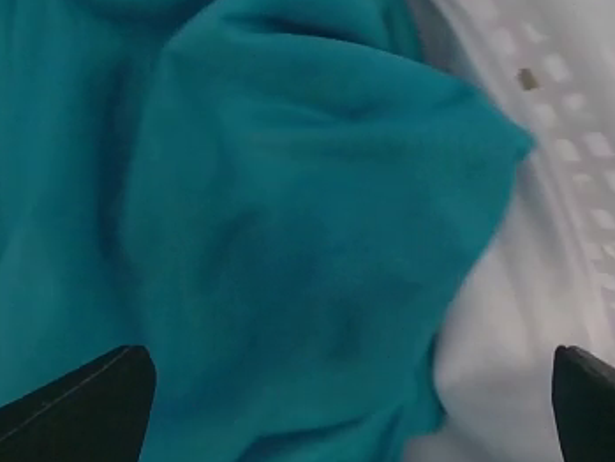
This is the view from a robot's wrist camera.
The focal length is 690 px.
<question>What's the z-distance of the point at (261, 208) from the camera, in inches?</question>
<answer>About 7.0 in.</answer>
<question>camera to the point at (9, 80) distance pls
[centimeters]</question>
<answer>About 18.3 cm.</answer>
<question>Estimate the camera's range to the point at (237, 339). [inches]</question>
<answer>About 7.2 in.</answer>
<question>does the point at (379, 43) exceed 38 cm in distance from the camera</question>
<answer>No.</answer>
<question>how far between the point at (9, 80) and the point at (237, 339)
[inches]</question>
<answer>About 3.4 in.</answer>
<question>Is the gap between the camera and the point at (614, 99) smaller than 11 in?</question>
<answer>Yes.</answer>
